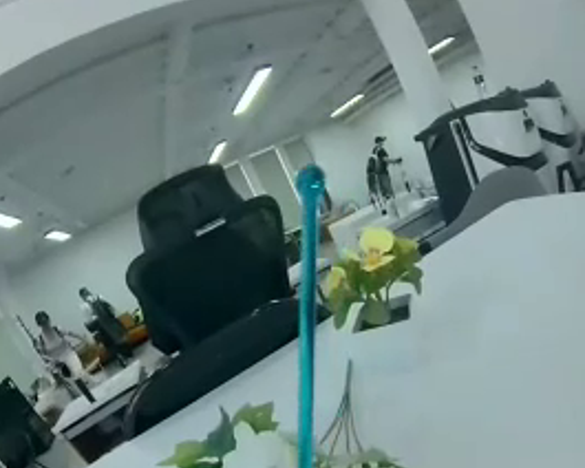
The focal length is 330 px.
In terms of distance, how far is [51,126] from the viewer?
2697 millimetres

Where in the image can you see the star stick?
[307, 360]

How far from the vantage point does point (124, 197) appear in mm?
5128

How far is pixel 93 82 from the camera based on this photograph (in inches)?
99.64

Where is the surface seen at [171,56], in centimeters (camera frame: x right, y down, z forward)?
(-99.0, -150.9, 269.5)

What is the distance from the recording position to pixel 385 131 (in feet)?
18.978

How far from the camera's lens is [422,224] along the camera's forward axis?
2.411 meters

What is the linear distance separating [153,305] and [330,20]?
368.3 centimetres

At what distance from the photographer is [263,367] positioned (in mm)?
504

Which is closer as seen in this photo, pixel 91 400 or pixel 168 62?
pixel 91 400

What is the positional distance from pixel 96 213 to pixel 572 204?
5706 mm

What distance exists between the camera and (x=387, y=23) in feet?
8.225

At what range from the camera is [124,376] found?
71.33 inches

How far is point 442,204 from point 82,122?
3197mm

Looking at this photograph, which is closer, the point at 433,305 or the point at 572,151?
the point at 433,305

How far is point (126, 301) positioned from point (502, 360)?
5.589 metres

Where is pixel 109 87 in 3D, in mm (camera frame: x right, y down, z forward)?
(-1548, -1323, 2718)
